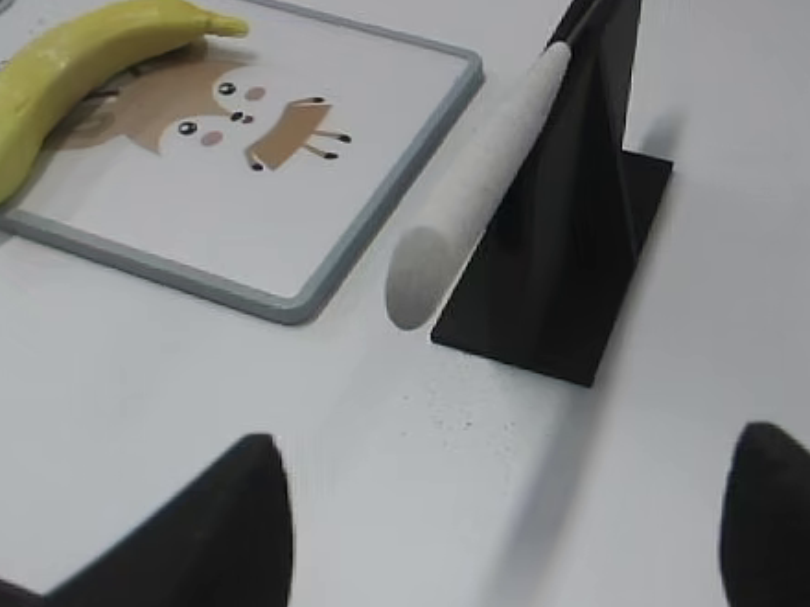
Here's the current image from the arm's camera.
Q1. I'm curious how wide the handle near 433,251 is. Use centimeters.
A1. Close to 1.7 cm.

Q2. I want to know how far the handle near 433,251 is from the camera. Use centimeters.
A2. Approximately 25.2 cm.

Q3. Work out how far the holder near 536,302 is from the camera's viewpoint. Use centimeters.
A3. Estimated at 39.1 cm.

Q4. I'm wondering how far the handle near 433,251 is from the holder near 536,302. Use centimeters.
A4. Approximately 14.3 cm.

